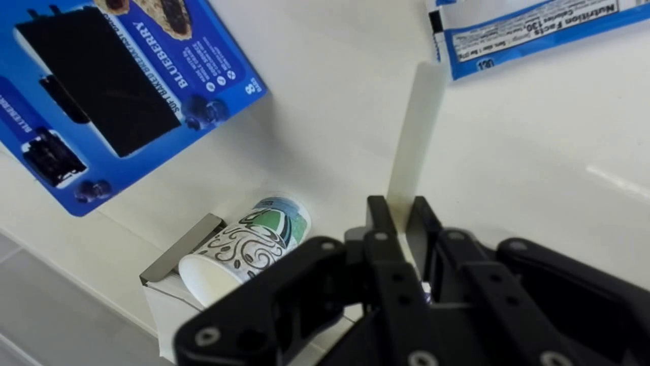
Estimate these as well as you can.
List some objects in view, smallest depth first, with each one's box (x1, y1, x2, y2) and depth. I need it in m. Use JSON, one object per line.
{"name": "blue snack bar wrapper", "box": [428, 0, 650, 79], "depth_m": 0.213}
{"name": "blue snack bar wrapper", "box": [0, 0, 267, 216], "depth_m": 0.224}
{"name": "white patterned paper cup", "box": [179, 197, 311, 307], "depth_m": 0.348}
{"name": "white box", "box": [140, 214, 361, 366], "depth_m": 0.394}

